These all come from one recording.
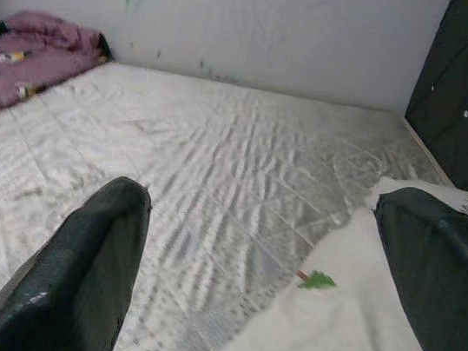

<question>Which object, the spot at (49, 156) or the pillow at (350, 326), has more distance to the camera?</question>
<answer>The spot at (49, 156).</answer>
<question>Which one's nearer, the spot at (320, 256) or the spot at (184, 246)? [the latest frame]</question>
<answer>The spot at (320, 256).</answer>
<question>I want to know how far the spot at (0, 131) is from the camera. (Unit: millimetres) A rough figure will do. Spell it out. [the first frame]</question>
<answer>Eight hundred eighty-four millimetres.</answer>
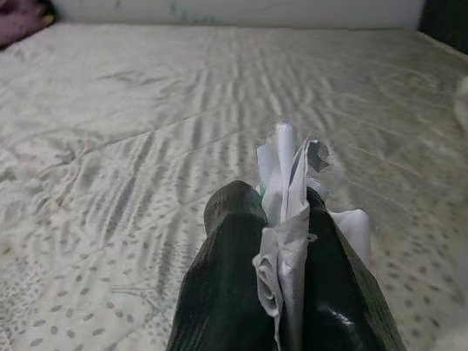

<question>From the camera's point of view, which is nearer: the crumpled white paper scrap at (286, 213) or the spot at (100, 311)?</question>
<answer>The crumpled white paper scrap at (286, 213).</answer>
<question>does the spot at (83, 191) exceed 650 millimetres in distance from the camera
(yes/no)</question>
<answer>No.</answer>
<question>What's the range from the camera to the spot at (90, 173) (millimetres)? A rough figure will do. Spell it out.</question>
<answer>Four hundred sixty-three millimetres.</answer>
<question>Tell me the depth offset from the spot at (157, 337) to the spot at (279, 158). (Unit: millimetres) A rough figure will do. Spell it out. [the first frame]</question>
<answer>Four hundred eighty millimetres.</answer>
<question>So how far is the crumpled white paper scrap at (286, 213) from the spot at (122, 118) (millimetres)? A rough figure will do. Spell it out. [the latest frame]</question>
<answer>Five hundred seventy-five millimetres.</answer>
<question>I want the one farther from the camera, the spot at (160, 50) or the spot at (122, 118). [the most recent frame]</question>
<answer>The spot at (160, 50).</answer>
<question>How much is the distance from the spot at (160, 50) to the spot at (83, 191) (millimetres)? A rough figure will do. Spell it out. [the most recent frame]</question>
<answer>Six hundred twenty-five millimetres.</answer>
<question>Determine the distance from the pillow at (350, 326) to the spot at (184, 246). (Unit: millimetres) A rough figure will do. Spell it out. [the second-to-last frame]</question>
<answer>Three hundred thirty-one millimetres.</answer>
